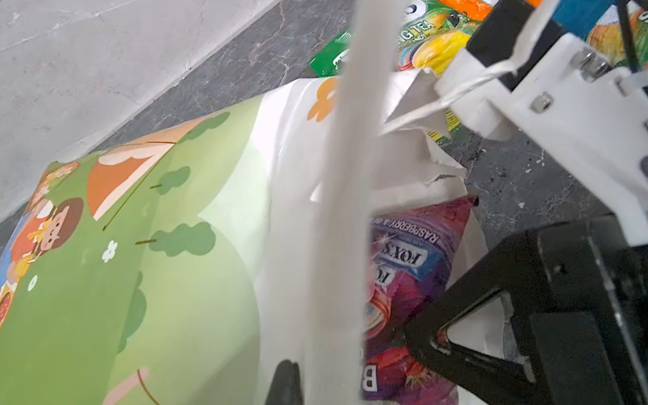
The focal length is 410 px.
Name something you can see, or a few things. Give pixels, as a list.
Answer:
- white cord handle [354, 125]

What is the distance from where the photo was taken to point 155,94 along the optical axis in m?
0.478

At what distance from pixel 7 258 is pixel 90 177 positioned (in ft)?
0.196

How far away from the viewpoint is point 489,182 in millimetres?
302

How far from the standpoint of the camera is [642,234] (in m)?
0.120

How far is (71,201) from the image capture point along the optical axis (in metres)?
0.204

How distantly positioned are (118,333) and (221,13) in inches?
17.35

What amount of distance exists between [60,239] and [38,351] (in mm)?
49

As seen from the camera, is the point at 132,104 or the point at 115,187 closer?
the point at 115,187

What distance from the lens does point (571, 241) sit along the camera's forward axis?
0.112m

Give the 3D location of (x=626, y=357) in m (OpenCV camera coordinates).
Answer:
(0.071, 0.033, 0.104)

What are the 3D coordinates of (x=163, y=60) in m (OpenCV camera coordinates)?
(-0.200, -0.167, 0.484)

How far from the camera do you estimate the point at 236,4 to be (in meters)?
0.500

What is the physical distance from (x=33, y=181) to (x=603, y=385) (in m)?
0.553

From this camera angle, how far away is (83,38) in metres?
0.419

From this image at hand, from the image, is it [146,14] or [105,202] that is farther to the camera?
[146,14]

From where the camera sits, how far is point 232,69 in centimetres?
45.7

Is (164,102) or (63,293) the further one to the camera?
(164,102)
